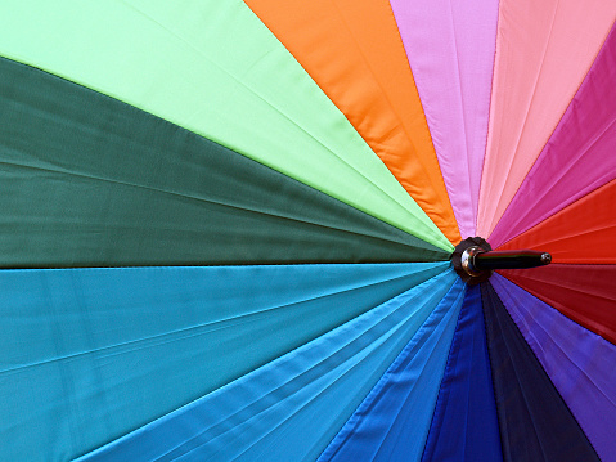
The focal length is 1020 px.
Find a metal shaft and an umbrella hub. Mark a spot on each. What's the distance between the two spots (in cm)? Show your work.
Metal shaft: pixel (509, 259), depth ~ 60.9 cm
Umbrella hub: pixel (490, 260), depth ~ 62.0 cm
Offset across the image ~ 1.0 cm
Depth offset = 62.0 - 60.9 = 1.1 cm
Straight-line distance = sqrt(offset across the image**2 + depth offset**2) = sqrt(1.0**2 + 1.1**2) = 1.5 cm
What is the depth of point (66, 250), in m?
0.556
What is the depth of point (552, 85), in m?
0.694
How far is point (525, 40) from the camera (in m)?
0.701
